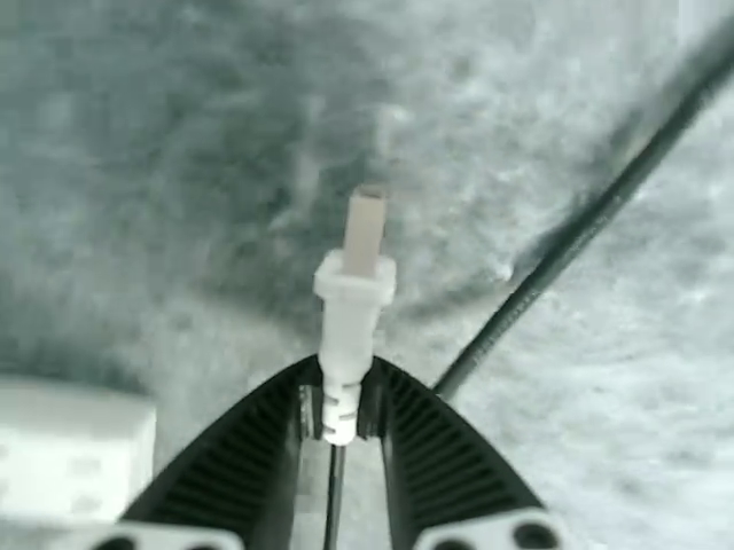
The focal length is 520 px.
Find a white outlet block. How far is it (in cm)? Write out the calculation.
Pixel: (75, 441)
Edges: (69, 525), (79, 386)
Size in the image = √((79 − 69)² + (525 − 386)²) = 139 px
Physical size ≈ 3.4 cm
Depth = focal length × physical size ÷ size in the image = 520 × 3.4 ÷ 139 = 12.7 cm
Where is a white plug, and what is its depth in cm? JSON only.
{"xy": [356, 277], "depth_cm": 10.0}
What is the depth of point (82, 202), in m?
0.117
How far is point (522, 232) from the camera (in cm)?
11.9
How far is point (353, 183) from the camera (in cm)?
11.5
